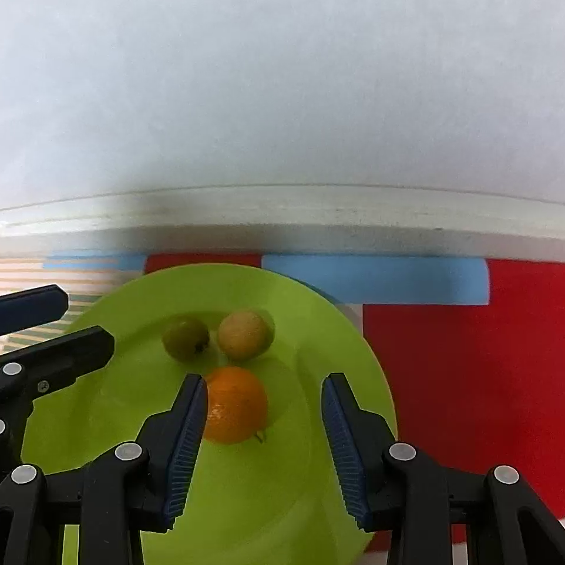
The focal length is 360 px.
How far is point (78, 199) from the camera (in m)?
0.245
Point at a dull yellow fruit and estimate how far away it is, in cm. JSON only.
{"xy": [244, 333], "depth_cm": 19.9}
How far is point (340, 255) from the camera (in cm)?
23.5
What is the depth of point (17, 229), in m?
0.265
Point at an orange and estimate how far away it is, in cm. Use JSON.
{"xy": [237, 405], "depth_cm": 16.2}
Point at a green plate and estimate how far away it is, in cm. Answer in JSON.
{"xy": [263, 535], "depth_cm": 14.7}
